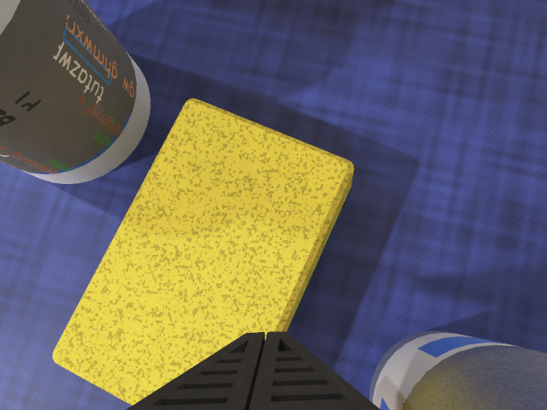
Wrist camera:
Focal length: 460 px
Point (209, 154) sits 6.3 inches from the camera.
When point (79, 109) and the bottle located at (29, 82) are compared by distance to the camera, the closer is the bottle located at (29, 82).
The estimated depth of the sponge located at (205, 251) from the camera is 6.0 inches.
